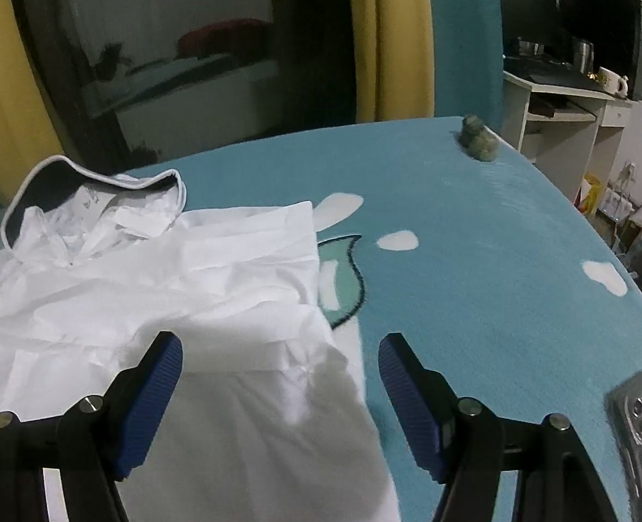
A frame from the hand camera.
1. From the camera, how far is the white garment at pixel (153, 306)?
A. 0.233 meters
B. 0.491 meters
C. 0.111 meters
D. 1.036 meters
A
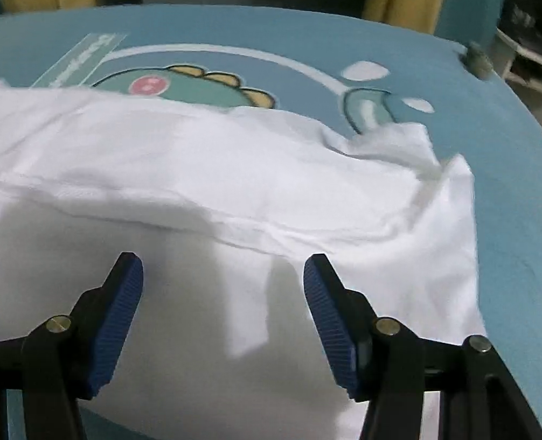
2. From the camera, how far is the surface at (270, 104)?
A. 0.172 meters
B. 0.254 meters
B
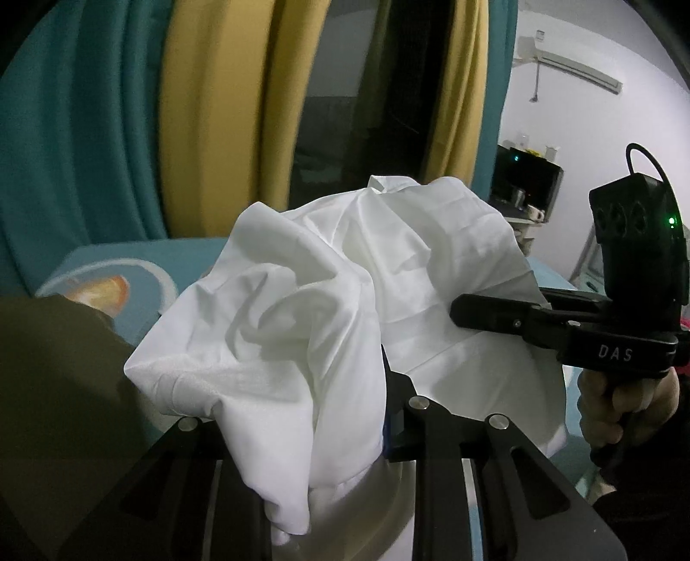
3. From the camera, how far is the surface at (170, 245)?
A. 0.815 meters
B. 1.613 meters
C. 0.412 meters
C
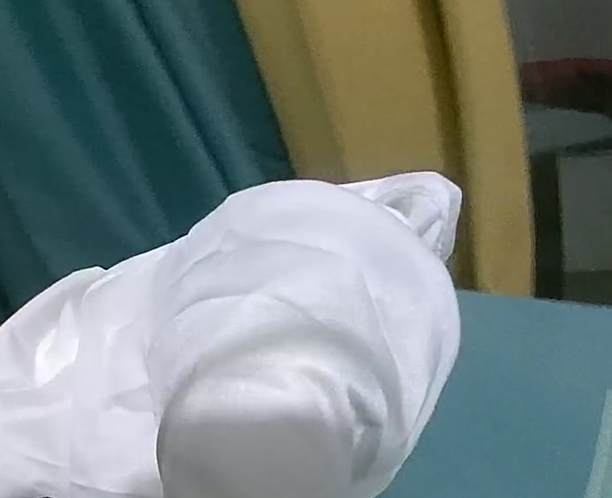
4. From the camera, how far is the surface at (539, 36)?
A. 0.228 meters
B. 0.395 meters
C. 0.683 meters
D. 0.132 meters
C
